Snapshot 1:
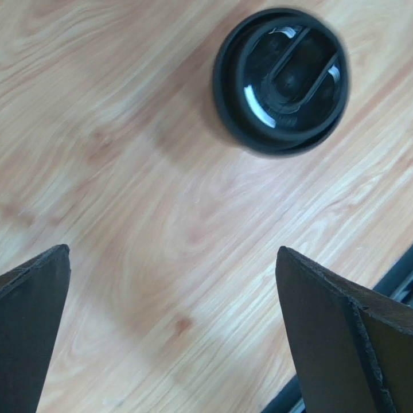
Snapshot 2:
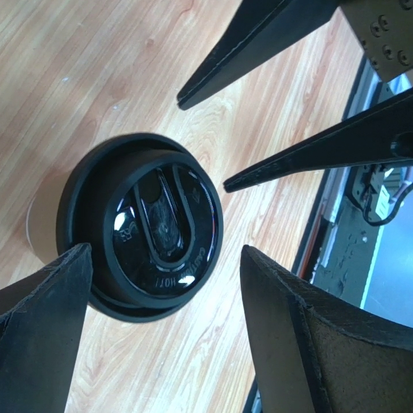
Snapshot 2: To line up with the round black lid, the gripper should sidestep left.
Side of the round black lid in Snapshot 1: right.
